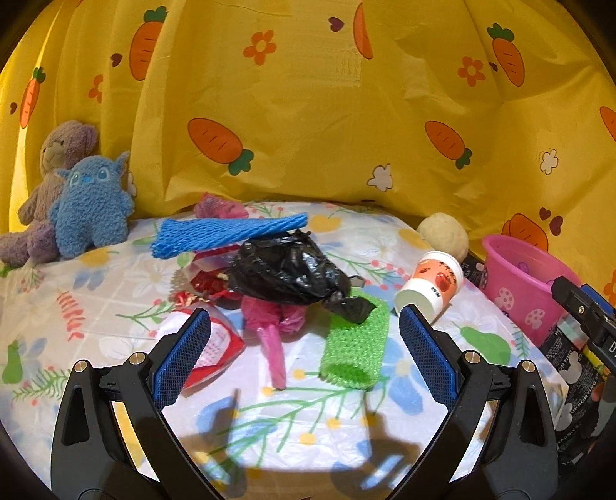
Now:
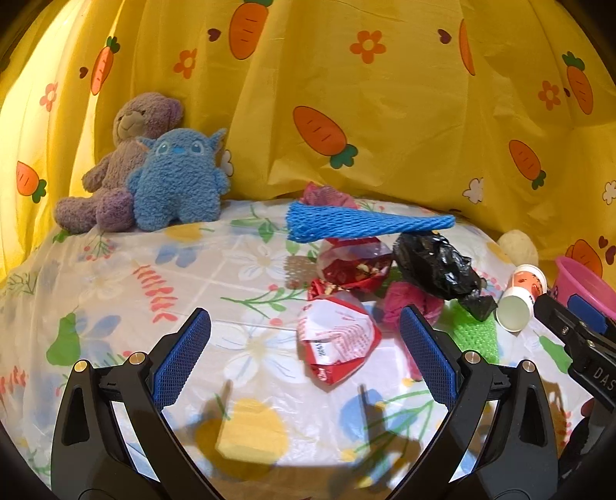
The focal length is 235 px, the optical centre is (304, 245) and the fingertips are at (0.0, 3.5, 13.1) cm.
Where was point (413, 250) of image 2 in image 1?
[240, 258]
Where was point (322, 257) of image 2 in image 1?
[187, 270]
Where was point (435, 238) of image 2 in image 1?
[284, 240]
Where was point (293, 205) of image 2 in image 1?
[164, 222]
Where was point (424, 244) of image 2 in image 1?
[250, 250]
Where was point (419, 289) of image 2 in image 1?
[257, 296]
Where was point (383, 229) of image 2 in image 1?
[227, 238]
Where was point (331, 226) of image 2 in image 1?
[186, 240]
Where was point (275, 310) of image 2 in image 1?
[155, 323]
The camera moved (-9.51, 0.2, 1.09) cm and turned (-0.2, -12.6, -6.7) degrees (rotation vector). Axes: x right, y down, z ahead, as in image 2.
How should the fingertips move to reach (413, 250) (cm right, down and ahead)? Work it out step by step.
Same point in image 1: (240, 258)
Lens distortion: too large to triangulate
Depth ≈ 17.6 cm
Right of the camera ≈ 8.8 cm
Down from the camera ≈ 0.4 cm
From the fingertips = (right, down, depth) − fingertips = (8.8, 0.4, 17.6) − (0.0, 3.5, 13.1) = (8.8, -3.1, 4.5) cm
Would closing now pinch that exact spot? no
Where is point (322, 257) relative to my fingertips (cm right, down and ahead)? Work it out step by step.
Same point in image 1: (187, 270)
Lens distortion: too large to triangulate
Depth ≈ 24.6 cm
Right of the camera = (x − centre x) × depth / focal length = (322 − 304) × 24.6 / 235 = 1.9 cm
Down from the camera = (y − centre y) × depth / focal length = (257 − 245) × 24.6 / 235 = 1.3 cm
From the fingertips = (right, down, depth) − fingertips = (1.9, 1.3, 24.6) − (0.0, 3.5, 13.1) = (1.9, -2.2, 11.5) cm
Would closing now pinch that exact spot? no
